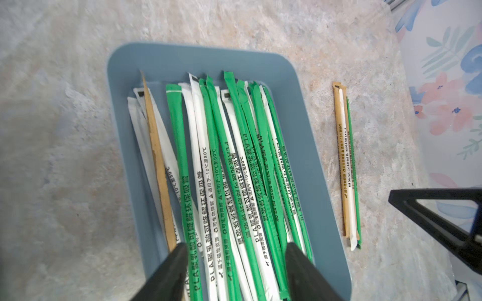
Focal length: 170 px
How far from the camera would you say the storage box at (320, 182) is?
~7.3 inches
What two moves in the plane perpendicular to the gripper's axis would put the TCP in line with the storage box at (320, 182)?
right 3.6 inches, down 0.9 inches
